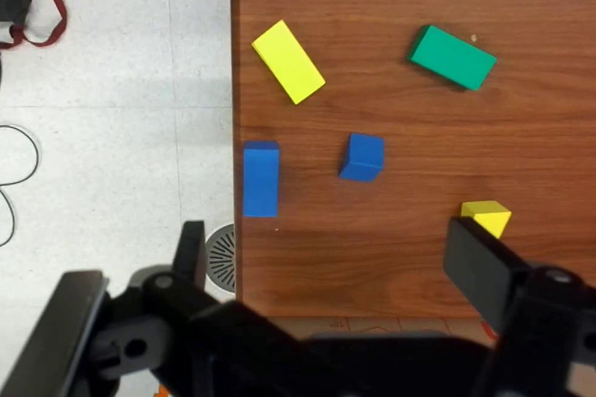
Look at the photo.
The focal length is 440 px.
required jaw opening for the long blue block seen at (261, 151): 2.7 cm
range to the long blue block seen at (261, 151): 34.9 cm
object length the long blue block seen at (261, 151): 6.2 cm
